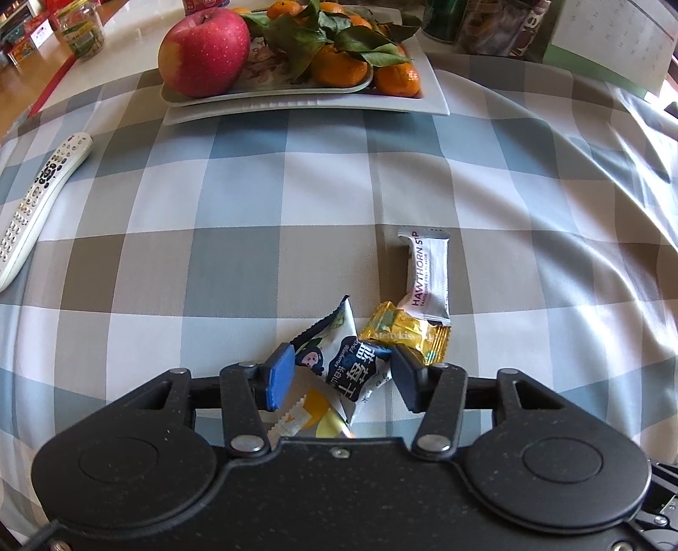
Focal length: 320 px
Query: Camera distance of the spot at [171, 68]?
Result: 166mm
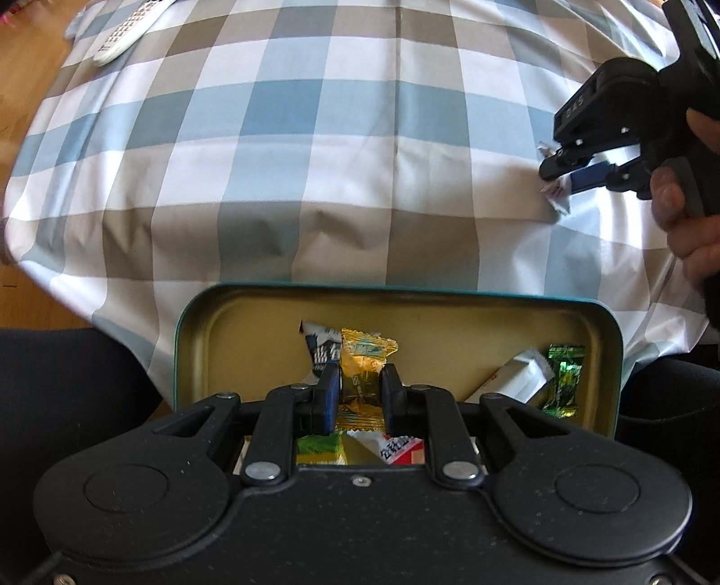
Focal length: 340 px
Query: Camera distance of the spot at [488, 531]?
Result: 43mm
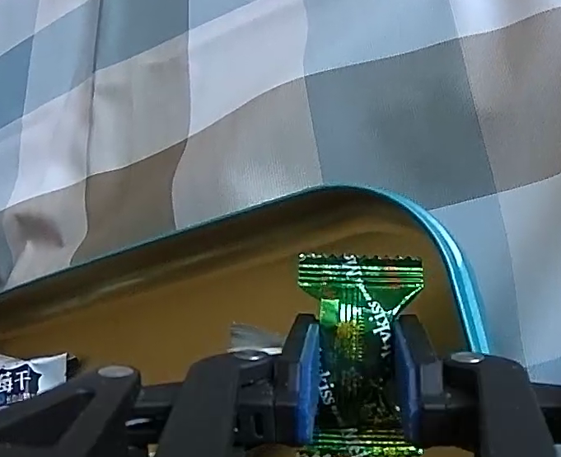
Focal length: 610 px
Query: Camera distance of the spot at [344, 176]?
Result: 231mm
